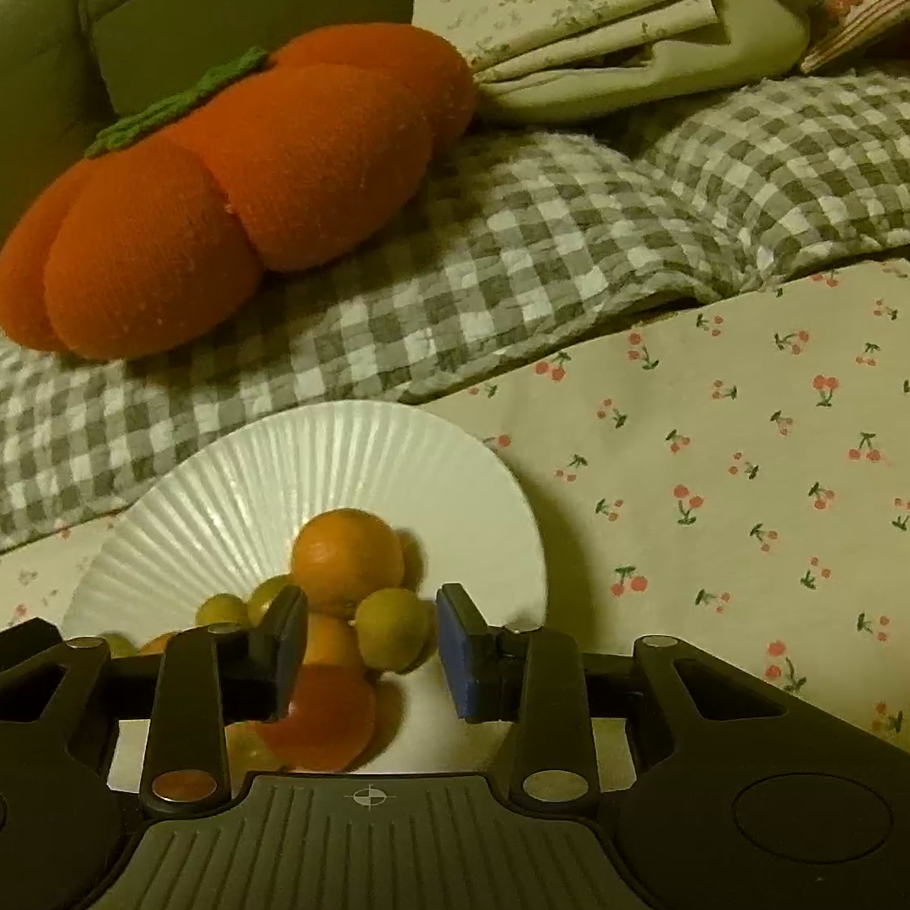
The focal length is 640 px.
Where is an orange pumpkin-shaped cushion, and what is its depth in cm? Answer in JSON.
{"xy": [316, 155], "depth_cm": 28.9}
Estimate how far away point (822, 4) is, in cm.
27.8
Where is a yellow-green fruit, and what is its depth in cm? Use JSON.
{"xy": [392, 622], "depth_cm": 20.3}
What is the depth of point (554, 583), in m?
0.23
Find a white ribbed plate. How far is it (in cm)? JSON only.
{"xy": [217, 527], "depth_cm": 28.9}
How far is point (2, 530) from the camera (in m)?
0.38
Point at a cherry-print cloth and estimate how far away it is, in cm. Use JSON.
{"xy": [801, 480], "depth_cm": 20.8}
